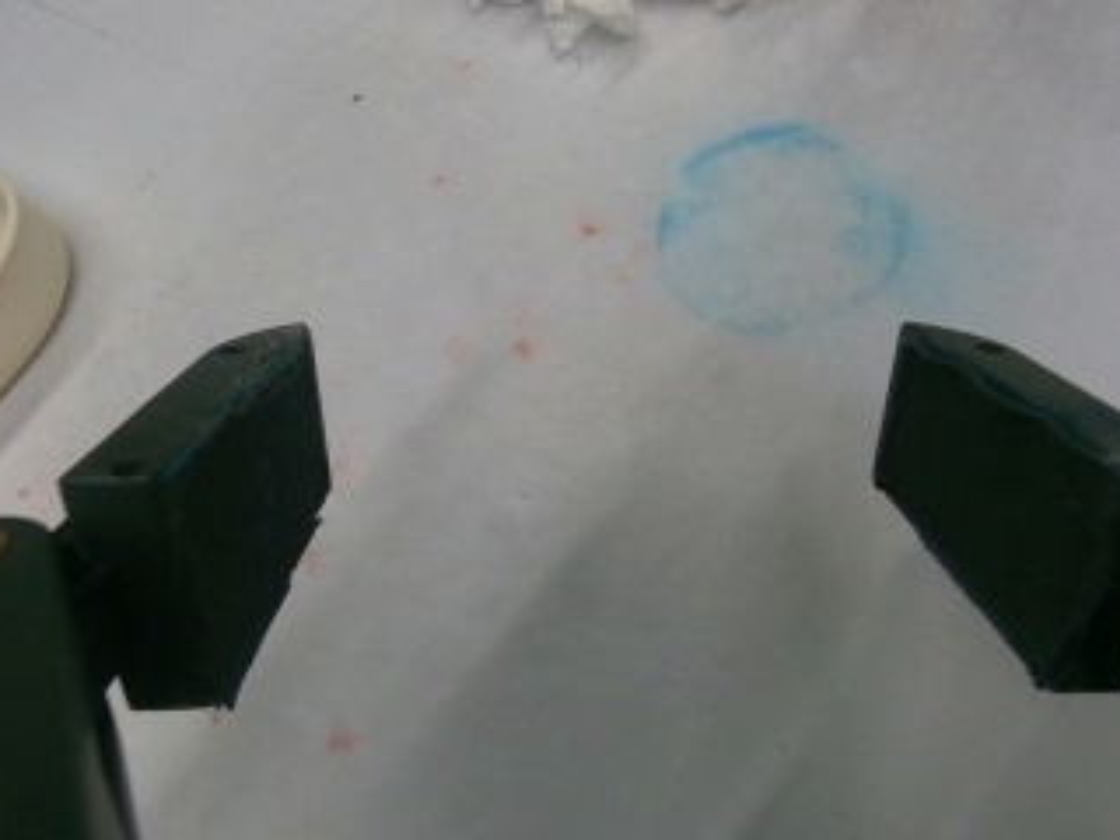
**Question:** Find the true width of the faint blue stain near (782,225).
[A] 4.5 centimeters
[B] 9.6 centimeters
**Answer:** [A] 4.5 centimeters

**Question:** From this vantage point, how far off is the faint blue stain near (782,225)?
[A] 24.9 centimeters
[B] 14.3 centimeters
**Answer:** [B] 14.3 centimeters

